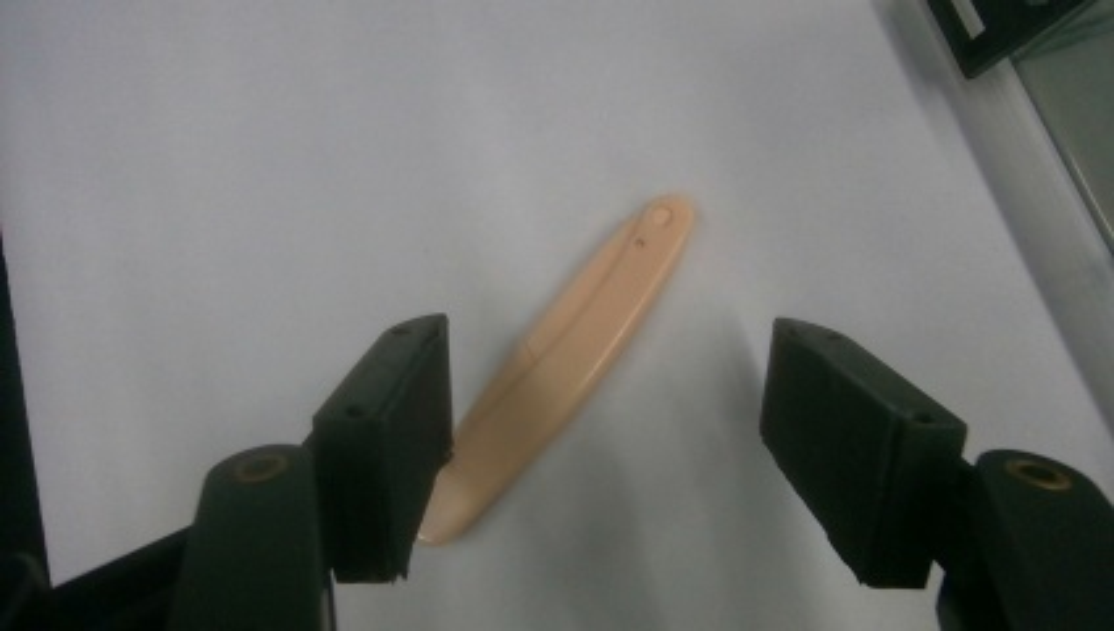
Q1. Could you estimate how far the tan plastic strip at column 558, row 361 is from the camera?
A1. 0.110 m from the camera.

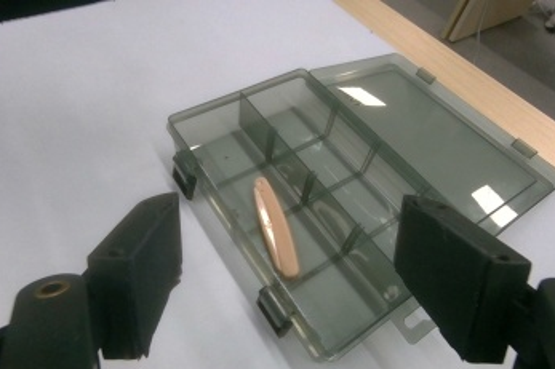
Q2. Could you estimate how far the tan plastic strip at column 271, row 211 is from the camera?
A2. 0.253 m from the camera.

